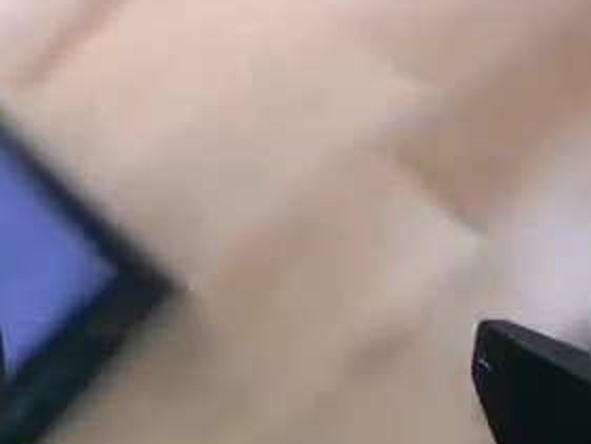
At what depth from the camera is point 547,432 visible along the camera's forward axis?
95mm

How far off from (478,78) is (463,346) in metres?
0.081

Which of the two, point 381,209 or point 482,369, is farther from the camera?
point 381,209

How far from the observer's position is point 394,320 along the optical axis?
20.5cm

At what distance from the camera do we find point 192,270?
21.1 cm

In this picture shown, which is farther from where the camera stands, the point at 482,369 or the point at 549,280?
the point at 549,280

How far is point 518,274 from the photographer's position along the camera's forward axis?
206 mm

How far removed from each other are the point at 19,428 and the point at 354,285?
111mm

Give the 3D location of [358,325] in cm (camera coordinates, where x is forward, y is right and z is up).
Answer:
(20.5, 1.8, -3.0)

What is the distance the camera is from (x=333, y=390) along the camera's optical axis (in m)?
0.202

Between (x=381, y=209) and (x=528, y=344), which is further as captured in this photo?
(x=381, y=209)

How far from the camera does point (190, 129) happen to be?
0.721 ft

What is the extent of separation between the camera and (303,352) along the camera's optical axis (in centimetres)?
20.5

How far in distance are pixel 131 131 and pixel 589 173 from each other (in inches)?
5.47

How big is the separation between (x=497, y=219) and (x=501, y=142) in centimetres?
2.4

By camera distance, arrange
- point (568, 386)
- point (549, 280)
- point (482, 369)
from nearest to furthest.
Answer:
point (568, 386) < point (482, 369) < point (549, 280)

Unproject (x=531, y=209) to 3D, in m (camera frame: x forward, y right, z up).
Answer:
(0.210, 0.067, 0.003)

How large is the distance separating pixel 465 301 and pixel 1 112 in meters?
0.162

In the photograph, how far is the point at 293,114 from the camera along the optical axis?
219 mm

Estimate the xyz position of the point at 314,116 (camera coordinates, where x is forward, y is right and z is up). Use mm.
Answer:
(219, 5, 33)

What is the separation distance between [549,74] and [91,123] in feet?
0.470

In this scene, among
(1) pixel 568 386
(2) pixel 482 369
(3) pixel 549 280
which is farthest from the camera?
(3) pixel 549 280

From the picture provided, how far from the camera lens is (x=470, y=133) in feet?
0.706
